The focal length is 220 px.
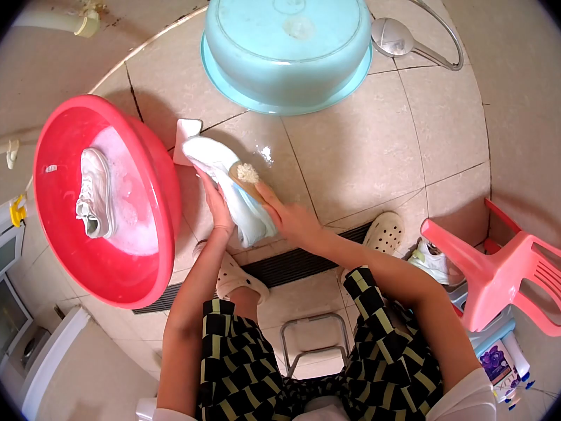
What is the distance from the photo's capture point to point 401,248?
1.819ft

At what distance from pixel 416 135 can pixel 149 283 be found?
2.415 feet

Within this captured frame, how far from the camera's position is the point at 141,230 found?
519mm

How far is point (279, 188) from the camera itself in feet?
1.642

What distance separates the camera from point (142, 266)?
52.4 cm

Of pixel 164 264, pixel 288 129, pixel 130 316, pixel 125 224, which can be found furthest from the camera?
pixel 130 316

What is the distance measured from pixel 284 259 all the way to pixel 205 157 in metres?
0.361

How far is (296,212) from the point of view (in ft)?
1.264

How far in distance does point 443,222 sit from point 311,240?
0.469 metres

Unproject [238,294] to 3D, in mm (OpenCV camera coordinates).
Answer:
(-104, 208, 500)

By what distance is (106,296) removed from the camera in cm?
40.5

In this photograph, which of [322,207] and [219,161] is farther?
[322,207]

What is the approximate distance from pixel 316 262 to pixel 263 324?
298 millimetres

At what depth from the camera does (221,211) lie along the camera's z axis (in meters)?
0.436

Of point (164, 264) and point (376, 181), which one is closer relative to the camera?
point (164, 264)

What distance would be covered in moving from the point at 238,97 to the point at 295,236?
315mm

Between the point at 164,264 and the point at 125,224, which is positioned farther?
the point at 125,224

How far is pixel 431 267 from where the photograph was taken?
498 millimetres

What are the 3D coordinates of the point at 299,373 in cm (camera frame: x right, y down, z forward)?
(8.5, 74.5, 78.1)

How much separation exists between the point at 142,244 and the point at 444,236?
85.0 cm

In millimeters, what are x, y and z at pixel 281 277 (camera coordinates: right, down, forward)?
(4, 188, 590)

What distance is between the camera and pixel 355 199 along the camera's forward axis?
1.678 feet

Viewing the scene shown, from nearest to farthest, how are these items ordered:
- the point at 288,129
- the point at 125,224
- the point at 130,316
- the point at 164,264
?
the point at 164,264, the point at 288,129, the point at 125,224, the point at 130,316
